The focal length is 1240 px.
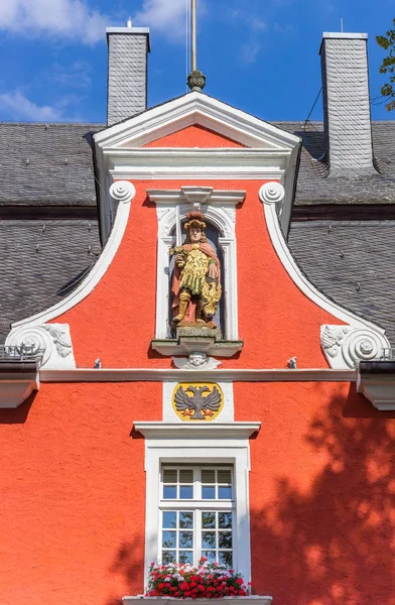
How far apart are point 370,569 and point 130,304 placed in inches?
149

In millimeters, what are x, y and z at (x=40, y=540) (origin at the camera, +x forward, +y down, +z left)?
(12023, 2306, 1516)

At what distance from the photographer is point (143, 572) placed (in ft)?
39.0

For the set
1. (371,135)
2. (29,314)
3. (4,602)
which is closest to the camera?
(4,602)

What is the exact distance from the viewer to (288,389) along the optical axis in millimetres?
12859

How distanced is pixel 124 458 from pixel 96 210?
654 centimetres

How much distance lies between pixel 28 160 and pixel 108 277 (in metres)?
8.03

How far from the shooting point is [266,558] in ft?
39.4

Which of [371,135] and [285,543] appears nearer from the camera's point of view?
[285,543]

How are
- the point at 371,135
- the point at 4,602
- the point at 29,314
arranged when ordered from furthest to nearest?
1. the point at 371,135
2. the point at 29,314
3. the point at 4,602

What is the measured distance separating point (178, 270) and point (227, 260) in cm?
59

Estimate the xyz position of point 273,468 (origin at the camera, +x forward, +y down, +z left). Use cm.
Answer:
(1245, 166, -76)

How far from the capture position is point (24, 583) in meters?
11.8

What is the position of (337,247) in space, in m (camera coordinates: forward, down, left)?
(16.64, -0.74, -1.87)

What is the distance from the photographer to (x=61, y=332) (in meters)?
13.1

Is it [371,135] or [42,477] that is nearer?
[42,477]

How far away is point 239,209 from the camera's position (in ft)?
46.4

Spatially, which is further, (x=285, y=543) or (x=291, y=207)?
(x=291, y=207)

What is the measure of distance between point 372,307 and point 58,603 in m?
5.17

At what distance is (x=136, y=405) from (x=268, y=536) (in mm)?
1906

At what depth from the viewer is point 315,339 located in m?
13.2

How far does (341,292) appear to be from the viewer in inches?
589

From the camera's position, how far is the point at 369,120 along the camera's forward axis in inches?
885
